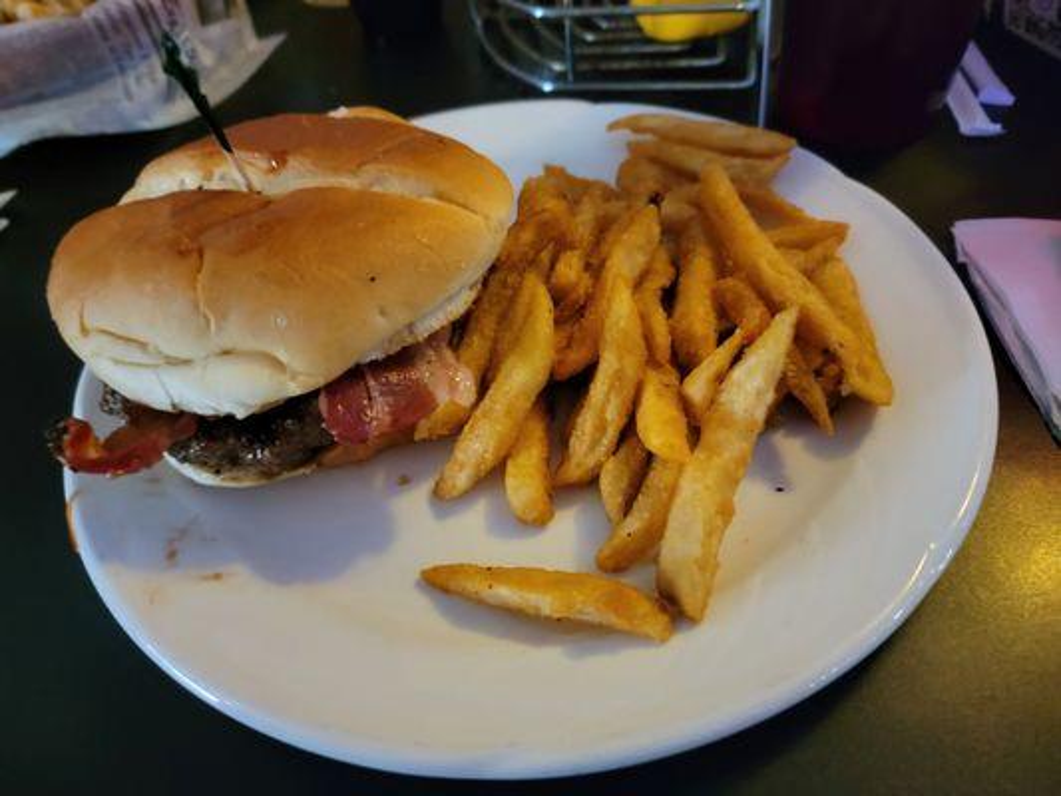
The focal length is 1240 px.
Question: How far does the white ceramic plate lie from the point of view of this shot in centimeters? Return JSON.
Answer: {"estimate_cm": 31.0}

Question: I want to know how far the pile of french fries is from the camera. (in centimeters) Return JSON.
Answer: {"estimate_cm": 36.1}

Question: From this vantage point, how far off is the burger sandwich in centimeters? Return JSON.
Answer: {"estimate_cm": 32.8}

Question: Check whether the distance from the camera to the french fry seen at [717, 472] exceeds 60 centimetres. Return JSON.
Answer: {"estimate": false}

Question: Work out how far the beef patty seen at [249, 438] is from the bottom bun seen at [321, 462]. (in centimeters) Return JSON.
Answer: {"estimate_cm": 2.5}

